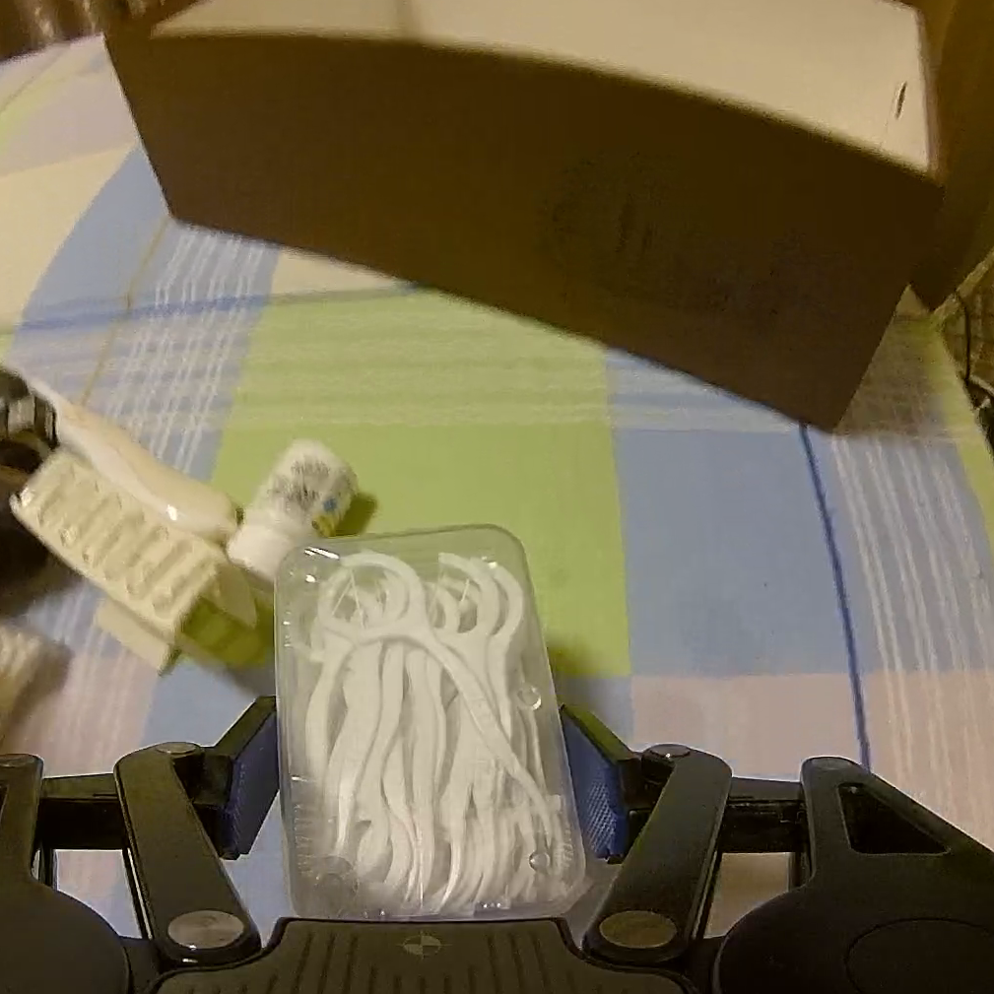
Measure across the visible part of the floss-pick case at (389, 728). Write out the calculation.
True size: about 4.5 cm
Endpoints: (279, 736), (559, 718)
Size in pixels = sqrt((559 - 279)^2 + (736 - 718)^2) = 281 px
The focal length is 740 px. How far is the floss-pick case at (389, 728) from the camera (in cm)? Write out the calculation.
Distance from the camera = focal length * true size / size in pixels = 740 * 4.5 / 281 = 11.9 cm
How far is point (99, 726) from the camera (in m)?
0.220
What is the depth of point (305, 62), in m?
0.226
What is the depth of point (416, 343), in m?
0.293
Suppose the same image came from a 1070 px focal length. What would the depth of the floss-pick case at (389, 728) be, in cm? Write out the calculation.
Distance from the camera = focal length * true size / size in pixels = 1070 * 4.5 / 281 = 17.1 cm
